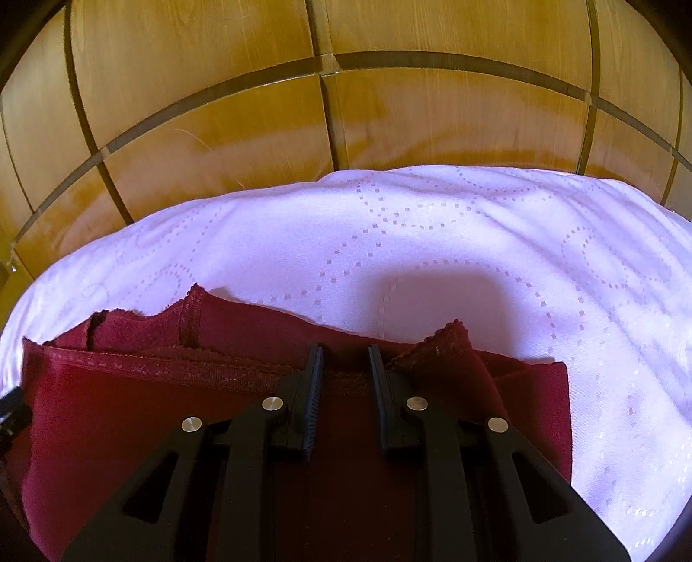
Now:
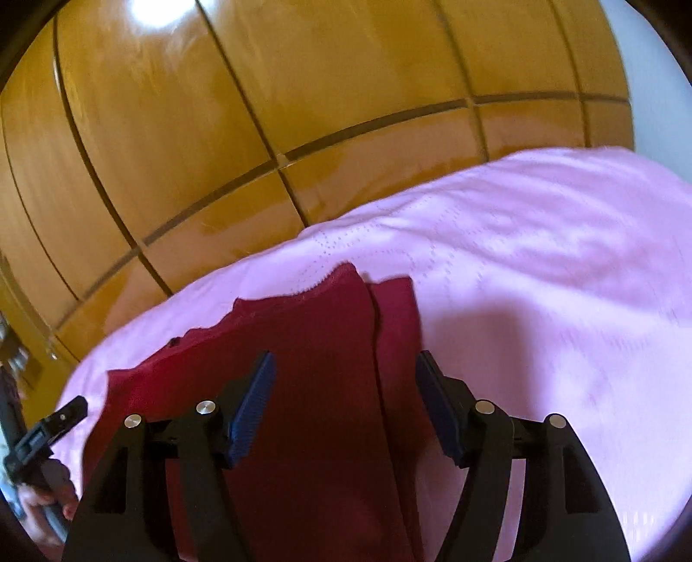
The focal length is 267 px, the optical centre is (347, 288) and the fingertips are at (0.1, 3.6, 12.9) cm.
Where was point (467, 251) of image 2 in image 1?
[612, 320]
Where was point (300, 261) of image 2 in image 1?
[327, 229]
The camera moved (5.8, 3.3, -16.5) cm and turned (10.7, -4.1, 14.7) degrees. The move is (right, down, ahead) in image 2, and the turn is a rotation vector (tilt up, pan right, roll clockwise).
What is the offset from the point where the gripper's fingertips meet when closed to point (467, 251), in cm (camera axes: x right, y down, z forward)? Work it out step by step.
Match in image 1: (612, 320)
Lens distortion: too large to triangulate
Depth by eye ≈ 24.8 cm
Right of the camera ≈ 12.1 cm
Down from the camera ≈ -3.7 cm
From the fingertips = (right, down, depth) - fingertips = (12.1, -3.7, 24.8) - (0.1, 3.6, 12.9) = (12.0, -7.3, 11.9) cm
Would the fingertips close on that exact spot? no
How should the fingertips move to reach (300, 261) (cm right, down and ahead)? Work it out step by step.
Match in image 1: (327, 229)
Lens distortion: small
Corrected for the turn = (327, 229) rotated by (-10.7, 4.1, -14.7) degrees = (339, 284)
Shift in x = 339 - 300 = 39 px
Pixels from centre = 339 - 347 = -8 px
Depth = (focal length · move right - pixels from centre · move ahead) / shift = (267 · 5.8 - (-8) · (-16.5)) / 39 = (1548.6 - 132) / 39 = 1416.6 / 39 = 36.3 cm
Right of the camera = (x - centre x) · depth / focal length = (300 - 347) · 36.3 / 267 = -6.4 cm
Down from the camera = (y - centre y) · depth / focal length = (261 - 288) · 36.3 / 267 = -3.7 cm
From the fingertips = (right, down, depth) - fingertips = (-6.4, -3.7, 36.3) - (0.1, 3.6, 12.9) = (-6.5, -7.3, 23.4) cm
Would the fingertips close on that exact spot? no
